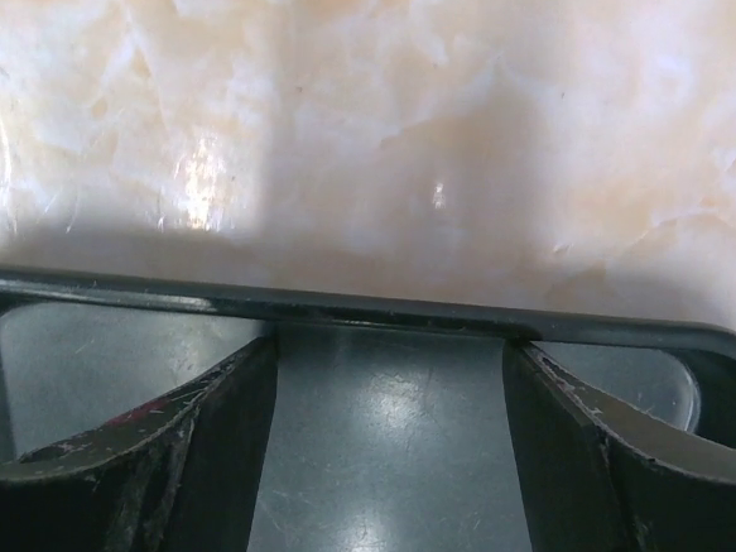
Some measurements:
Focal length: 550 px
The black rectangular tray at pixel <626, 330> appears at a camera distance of 13.2 cm.
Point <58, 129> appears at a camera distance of 13.5 cm.
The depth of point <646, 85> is 13.3 cm.
